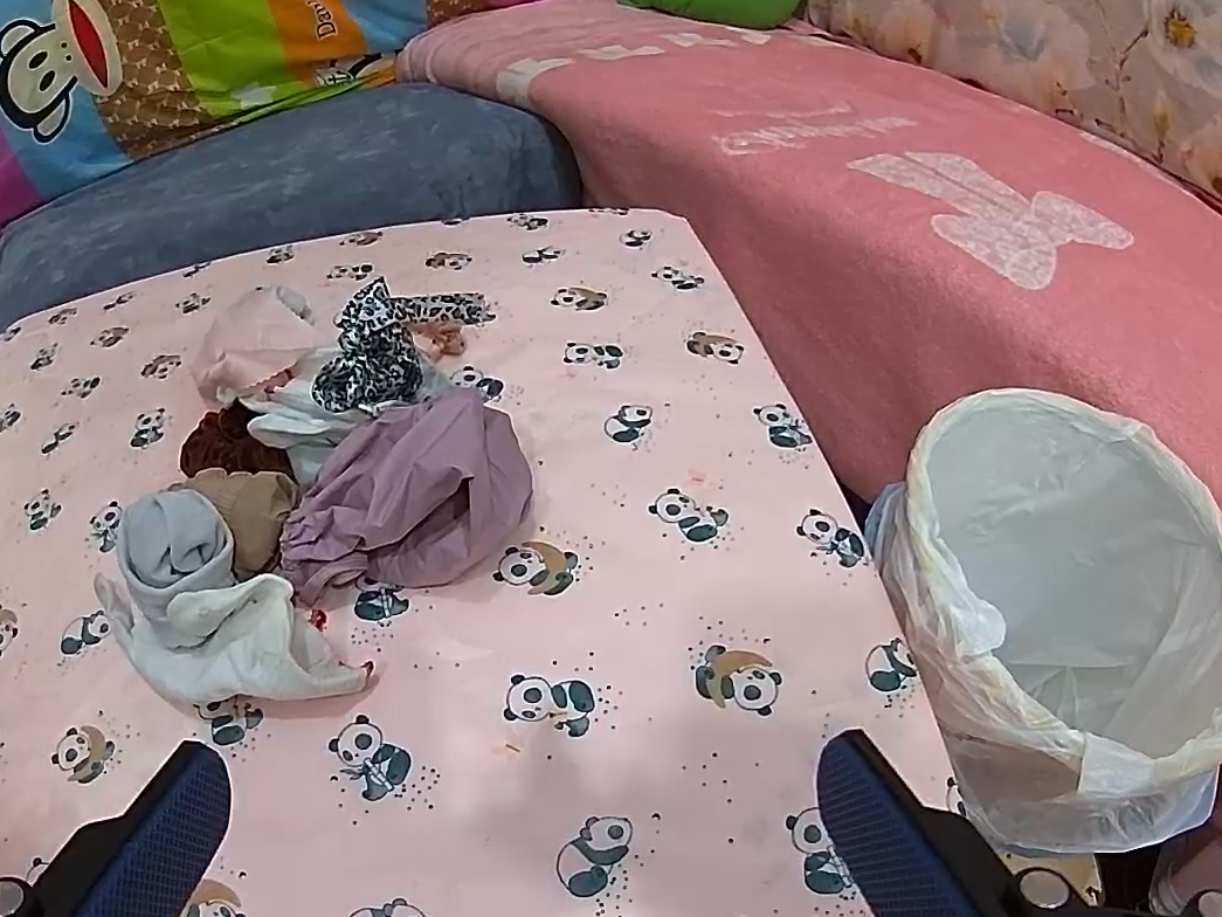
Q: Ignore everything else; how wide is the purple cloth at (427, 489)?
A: 0.075 m.
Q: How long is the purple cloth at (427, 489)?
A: 0.113 m.
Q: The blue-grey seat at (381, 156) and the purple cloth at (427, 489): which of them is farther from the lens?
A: The blue-grey seat.
